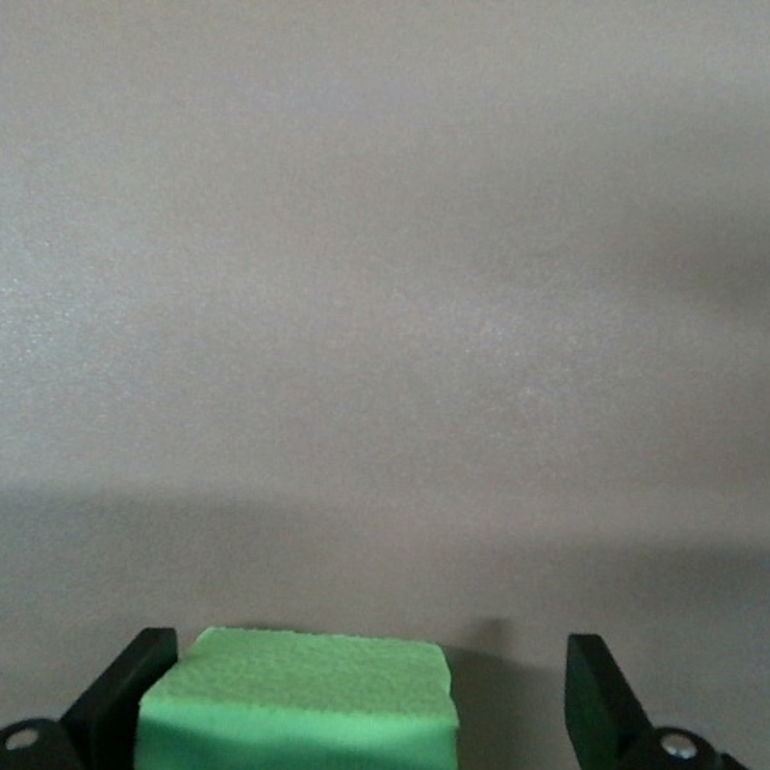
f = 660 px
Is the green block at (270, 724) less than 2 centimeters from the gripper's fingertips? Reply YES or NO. NO.
